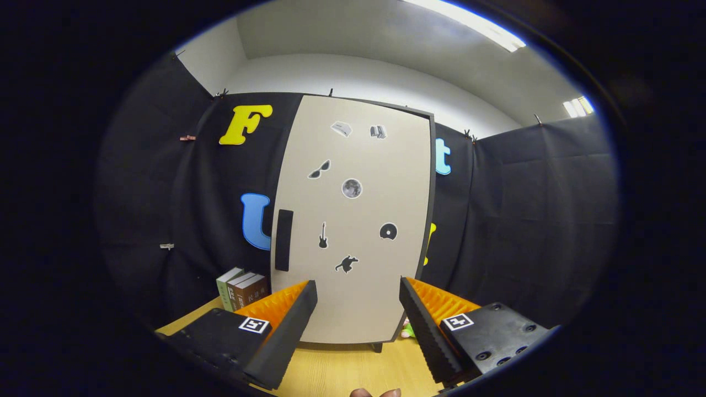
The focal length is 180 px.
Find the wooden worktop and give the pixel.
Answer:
[336, 373]

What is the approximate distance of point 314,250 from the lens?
27.6 cm
